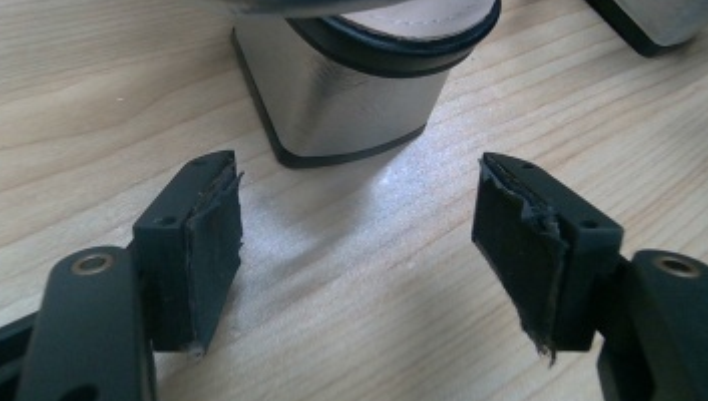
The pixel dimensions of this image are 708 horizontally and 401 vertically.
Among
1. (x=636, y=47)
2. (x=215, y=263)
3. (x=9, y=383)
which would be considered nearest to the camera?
(x=9, y=383)

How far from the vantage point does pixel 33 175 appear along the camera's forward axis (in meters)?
0.104

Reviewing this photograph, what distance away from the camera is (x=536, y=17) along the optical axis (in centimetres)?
18.5

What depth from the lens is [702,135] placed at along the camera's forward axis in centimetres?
18.1

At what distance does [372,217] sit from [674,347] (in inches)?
3.08

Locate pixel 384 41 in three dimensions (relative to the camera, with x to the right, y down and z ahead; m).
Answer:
(0.006, -0.032, 0.086)

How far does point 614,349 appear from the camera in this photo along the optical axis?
72 mm

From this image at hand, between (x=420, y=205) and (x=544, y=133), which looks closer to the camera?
(x=420, y=205)

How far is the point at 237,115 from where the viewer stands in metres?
0.127

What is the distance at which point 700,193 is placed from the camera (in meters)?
0.165

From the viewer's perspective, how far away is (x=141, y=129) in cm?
11.7

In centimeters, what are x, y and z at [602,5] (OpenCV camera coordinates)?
(10.9, -8.6, 19.4)

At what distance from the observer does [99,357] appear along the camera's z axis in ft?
0.168

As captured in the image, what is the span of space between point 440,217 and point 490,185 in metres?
0.036

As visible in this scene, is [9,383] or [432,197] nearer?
[9,383]

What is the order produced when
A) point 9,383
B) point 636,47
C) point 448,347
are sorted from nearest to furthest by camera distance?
1. point 9,383
2. point 448,347
3. point 636,47

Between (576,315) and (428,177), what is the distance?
6.6 cm

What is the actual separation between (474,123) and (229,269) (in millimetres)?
100

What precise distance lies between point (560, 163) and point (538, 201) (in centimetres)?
8.0

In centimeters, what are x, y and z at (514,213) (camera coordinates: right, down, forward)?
(3.1, 0.2, 8.7)

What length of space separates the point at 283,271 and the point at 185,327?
0.040 m

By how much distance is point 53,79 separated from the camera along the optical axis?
115 mm

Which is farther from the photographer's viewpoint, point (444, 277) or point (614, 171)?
point (614, 171)
